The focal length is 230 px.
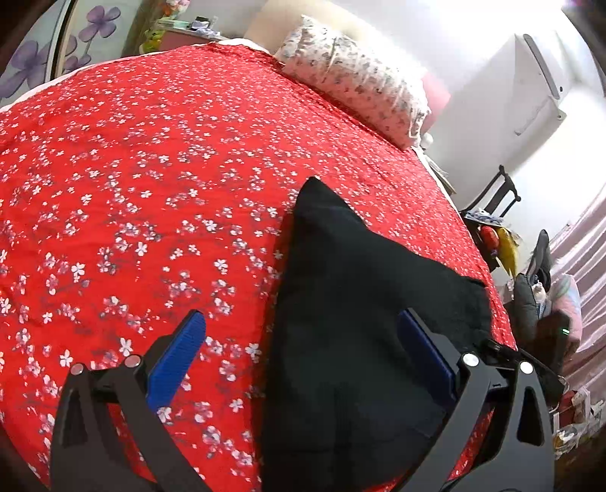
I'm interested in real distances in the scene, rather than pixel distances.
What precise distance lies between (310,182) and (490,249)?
1.692 meters

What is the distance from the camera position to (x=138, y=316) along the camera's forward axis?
11.2cm

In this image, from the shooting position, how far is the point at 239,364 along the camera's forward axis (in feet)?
0.434

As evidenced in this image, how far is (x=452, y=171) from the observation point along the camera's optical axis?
1.767 m

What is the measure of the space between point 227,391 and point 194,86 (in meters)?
0.491

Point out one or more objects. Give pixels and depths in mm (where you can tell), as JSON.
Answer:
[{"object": "flowered pillow", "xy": [356, 79], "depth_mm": 760}, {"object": "white air conditioner", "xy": [538, 83]}, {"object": "red flowered bedspread", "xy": [151, 170], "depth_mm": 184}]

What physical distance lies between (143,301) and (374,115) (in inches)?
41.42

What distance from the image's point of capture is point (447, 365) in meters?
0.066

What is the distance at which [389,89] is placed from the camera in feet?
2.563

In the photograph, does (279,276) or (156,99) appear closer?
(279,276)

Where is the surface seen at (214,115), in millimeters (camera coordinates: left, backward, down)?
(139, -309, -210)

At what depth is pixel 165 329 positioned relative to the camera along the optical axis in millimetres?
119

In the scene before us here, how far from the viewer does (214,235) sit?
18.5 centimetres

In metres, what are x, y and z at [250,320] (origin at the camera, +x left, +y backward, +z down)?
(0.037, -0.157, 0.052)

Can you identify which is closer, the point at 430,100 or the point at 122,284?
the point at 122,284

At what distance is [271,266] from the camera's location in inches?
7.83

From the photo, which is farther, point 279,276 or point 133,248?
point 279,276

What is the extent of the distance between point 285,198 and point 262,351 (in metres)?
0.177
